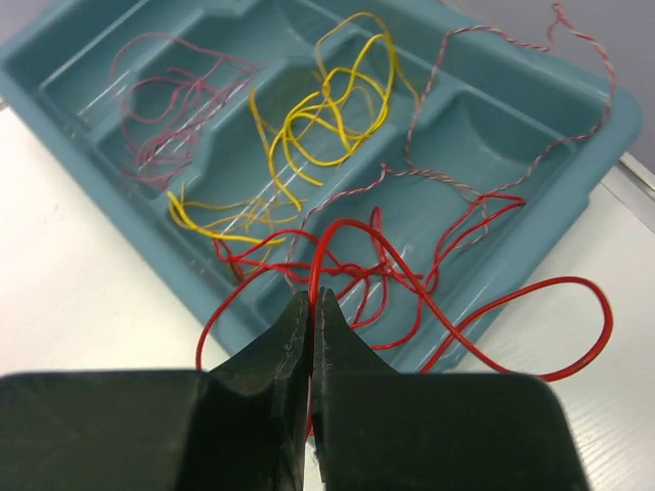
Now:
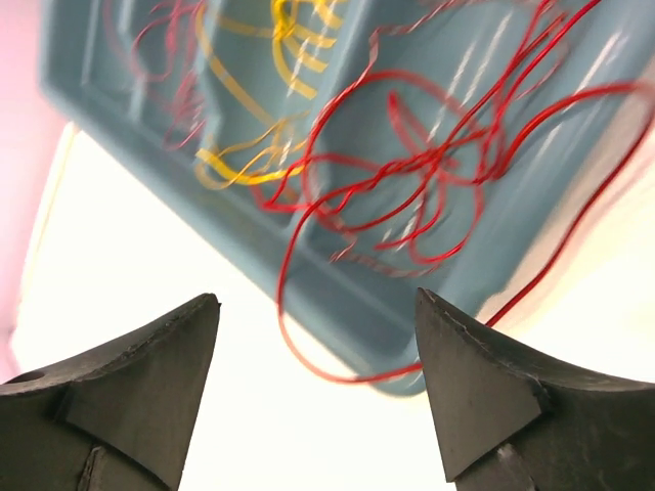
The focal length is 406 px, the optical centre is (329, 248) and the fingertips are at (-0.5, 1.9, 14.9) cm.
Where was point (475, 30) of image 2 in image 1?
[431, 196]
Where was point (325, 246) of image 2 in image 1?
[271, 314]
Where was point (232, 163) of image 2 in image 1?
[192, 215]
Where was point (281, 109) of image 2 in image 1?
[254, 193]
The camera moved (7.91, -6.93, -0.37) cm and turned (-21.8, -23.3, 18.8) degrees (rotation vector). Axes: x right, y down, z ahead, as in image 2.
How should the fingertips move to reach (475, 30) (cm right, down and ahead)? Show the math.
In image 1: (431, 196)
Lens distortion: small
With the camera's turn undone = (431, 196) rotated by (21.8, 23.3, -18.8) degrees = (611, -93)
Parallax in x = 611 - 475 = 136 px
Pixels from centre = 611 - 329 = 282 px
Depth = (focal length * move right - pixels from centre * move ahead) / parallax = (406 * 7.91 - 282 * (-0.37)) / 136 = (3211.46 - (-104.34)) / 136 = 3315.8 / 136 = 24.4 cm
Right of the camera ~ 8.9 cm
Down from the camera ~ -13.4 cm
From the fingertips = (right, down, depth) - fingertips = (8.9, -13.4, 24.4) - (-0.5, 1.9, 14.9) = (9.4, -15.3, 9.5) cm
If I closed now, would that point be between the fingertips? no
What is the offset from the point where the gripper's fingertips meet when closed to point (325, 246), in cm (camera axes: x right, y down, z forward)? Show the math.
In image 1: (271, 314)
Lens distortion: small
With the camera's turn undone = (271, 314) rotated by (21.8, 23.3, -18.8) degrees = (437, 145)
Parallax in x = 437 - 325 = 112 px
Pixels from centre = 437 - 329 = 108 px
Depth = (focal length * move right - pixels from centre * move ahead) / parallax = (406 * 7.91 - 108 * (-0.37)) / 112 = (3211.46 - (-39.96)) / 112 = 3251.42 / 112 = 29.0 cm
Right of the camera = (x - centre x) * depth / focal length = (325 - 329) * 29.0 / 406 = -0.3 cm
Down from the camera = (y - centre y) * depth / focal length = (246 - 248) * 29.0 / 406 = -0.1 cm
From the fingertips = (right, down, depth) - fingertips = (-0.3, -0.1, 29.0) - (-0.5, 1.9, 14.9) = (0.2, -2.0, 14.1) cm
If I closed now, would that point be between the fingertips? no
